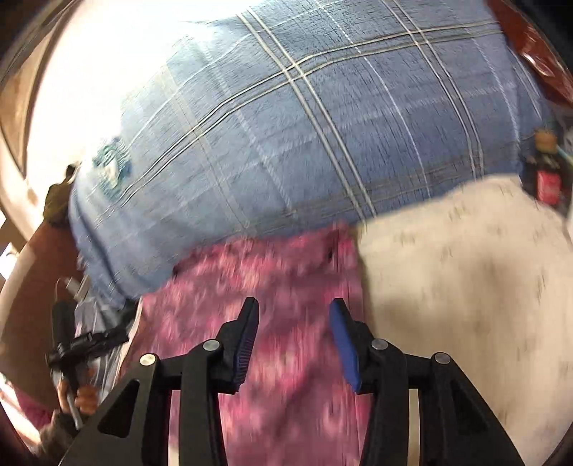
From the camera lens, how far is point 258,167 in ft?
0.80

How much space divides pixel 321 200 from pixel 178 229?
235mm

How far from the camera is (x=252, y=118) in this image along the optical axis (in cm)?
21.8

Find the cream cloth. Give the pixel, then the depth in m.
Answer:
(466, 269), 0.140 m

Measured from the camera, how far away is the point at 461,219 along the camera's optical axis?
0.17 meters

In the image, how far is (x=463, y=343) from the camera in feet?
0.35

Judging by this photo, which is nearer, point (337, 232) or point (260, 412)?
point (260, 412)

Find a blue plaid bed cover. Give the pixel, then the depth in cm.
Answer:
[322, 125], 20.1 cm

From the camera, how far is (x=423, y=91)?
0.492 ft

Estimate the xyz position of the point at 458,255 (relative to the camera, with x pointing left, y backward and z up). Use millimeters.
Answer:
(-149, -153, -9)

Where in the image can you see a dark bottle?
[546,172]

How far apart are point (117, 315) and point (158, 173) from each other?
0.50 meters

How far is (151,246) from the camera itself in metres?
0.37

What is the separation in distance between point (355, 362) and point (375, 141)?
20.0 cm

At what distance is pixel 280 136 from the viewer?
219mm

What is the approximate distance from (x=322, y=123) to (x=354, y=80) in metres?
0.06

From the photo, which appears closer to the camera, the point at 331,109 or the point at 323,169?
the point at 331,109

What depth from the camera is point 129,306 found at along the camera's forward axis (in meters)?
0.51

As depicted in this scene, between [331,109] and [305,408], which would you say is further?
[331,109]

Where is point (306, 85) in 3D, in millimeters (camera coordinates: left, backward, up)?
(-17, -185, 164)
